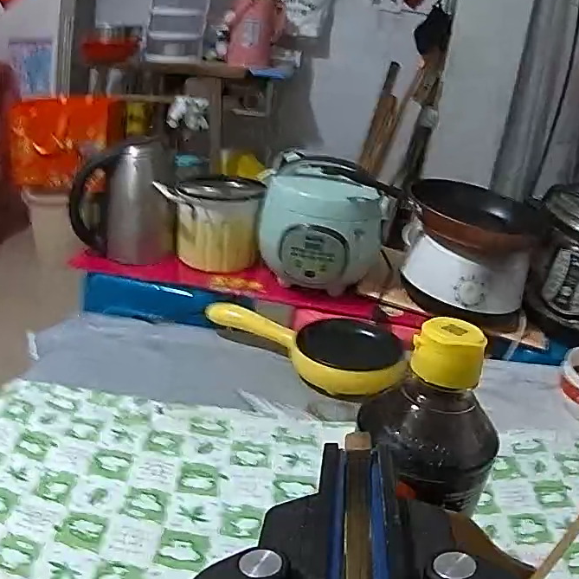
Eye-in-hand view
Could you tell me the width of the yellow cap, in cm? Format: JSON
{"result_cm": 3.2}

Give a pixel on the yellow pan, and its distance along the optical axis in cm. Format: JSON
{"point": [338, 349], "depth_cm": 68.6}

